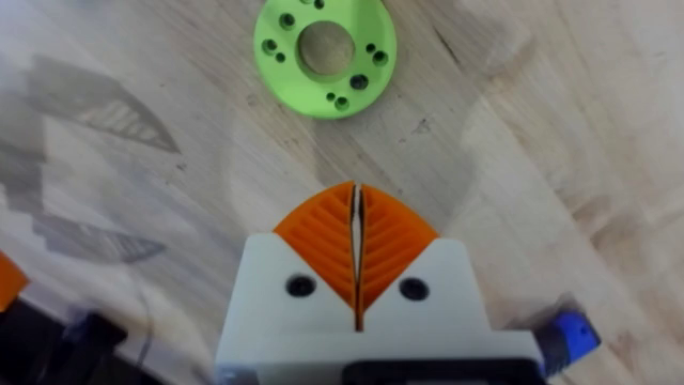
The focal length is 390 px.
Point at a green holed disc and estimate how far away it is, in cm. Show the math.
Location: (326, 96)
Edge pixels: (255, 59), (394, 59)
Apparent size = 394 − 255 = 139 px
Actual size ≈ 8.7 cm
Distance from the camera = focal length × actual size ÷ apparent size = 390 × 8.7 ÷ 139 = 24.4 cm
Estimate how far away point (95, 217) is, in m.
0.332
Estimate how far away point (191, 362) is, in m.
0.434
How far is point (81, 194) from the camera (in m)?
0.320
